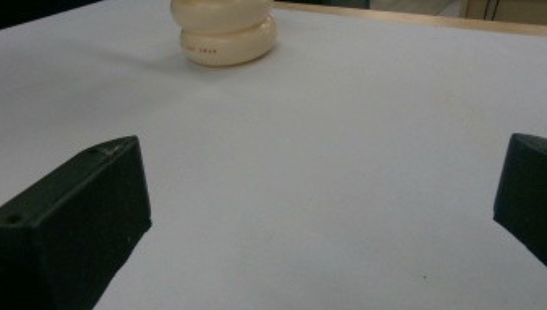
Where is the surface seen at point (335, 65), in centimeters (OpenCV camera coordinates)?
(5.9, -8.4, 32.9)

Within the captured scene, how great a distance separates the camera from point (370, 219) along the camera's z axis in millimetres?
175

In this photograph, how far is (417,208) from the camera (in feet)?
0.577

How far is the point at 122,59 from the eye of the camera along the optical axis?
0.414 m

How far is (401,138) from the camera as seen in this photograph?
225 millimetres

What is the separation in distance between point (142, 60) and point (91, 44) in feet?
0.402

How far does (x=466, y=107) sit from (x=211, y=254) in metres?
0.199

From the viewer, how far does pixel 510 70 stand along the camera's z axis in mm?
276

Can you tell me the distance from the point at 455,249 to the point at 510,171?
0.271ft

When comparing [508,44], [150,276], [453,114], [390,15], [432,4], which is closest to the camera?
[150,276]

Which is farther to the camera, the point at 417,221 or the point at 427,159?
the point at 427,159

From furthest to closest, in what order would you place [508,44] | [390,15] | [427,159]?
1. [390,15]
2. [508,44]
3. [427,159]

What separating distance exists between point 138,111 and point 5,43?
14.34 inches

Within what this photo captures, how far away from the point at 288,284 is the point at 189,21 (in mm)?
270

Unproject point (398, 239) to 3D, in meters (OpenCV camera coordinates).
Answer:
(0.059, 0.040, 0.163)

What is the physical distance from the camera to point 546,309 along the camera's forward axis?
4.98 inches

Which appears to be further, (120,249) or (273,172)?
(273,172)

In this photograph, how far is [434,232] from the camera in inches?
6.39

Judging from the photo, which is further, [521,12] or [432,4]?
[432,4]

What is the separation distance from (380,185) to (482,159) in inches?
2.53

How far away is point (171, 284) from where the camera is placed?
162 mm

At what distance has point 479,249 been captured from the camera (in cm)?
15.2

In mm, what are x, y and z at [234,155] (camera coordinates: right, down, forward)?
(-25, 0, 236)
